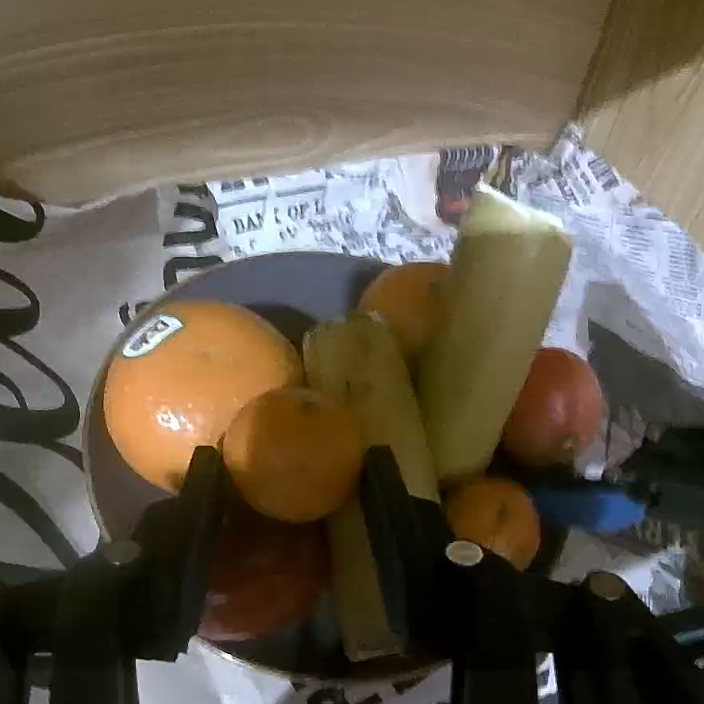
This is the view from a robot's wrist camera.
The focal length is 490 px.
For the small mandarin, the width is 3.2cm.
Checking the bowl against the small mandarin, the farther from the camera turns out to be the bowl.
